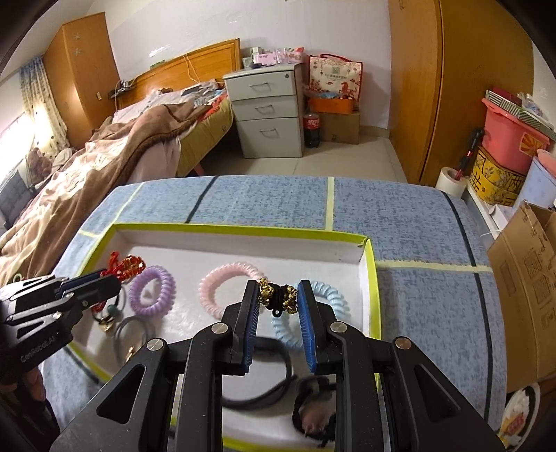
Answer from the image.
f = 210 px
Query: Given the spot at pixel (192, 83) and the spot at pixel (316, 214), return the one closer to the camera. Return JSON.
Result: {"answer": "spot at pixel (316, 214)"}
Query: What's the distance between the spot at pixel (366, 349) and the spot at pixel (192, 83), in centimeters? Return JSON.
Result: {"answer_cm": 185.8}
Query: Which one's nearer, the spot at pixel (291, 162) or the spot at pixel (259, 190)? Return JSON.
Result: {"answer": "spot at pixel (259, 190)"}
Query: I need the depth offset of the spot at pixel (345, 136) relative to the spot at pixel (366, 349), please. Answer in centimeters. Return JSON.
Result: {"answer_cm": 123.4}
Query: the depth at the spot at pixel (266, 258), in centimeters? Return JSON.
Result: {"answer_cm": 18.3}
